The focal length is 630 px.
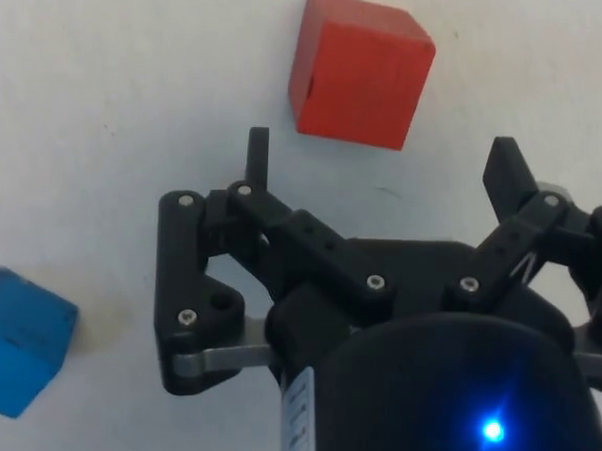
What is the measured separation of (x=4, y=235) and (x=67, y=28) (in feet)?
0.398

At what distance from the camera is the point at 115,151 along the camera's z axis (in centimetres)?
32.5

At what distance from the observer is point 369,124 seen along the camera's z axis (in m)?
0.277

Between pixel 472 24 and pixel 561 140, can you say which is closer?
pixel 472 24

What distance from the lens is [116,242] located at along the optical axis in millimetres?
354

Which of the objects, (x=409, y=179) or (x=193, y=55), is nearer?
(x=193, y=55)

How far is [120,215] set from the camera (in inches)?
13.60

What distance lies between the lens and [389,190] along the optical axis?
1.163 ft

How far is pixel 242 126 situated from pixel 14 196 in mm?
124

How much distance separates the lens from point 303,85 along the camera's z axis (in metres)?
0.277

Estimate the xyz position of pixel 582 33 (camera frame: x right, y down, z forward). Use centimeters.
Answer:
(14.0, -9.5, 31.8)

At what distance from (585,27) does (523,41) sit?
31mm

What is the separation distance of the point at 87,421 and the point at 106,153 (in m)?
0.201

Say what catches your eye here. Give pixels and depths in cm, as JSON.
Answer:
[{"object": "blue cube", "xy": [13, 342], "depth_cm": 32.5}, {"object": "red cube", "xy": [359, 69], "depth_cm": 26.3}]

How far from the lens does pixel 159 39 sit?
0.298 metres

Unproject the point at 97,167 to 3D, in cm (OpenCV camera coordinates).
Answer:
(-10.5, -3.0, 32.9)

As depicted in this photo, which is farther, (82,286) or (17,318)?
(82,286)

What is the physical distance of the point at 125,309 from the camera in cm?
38.0
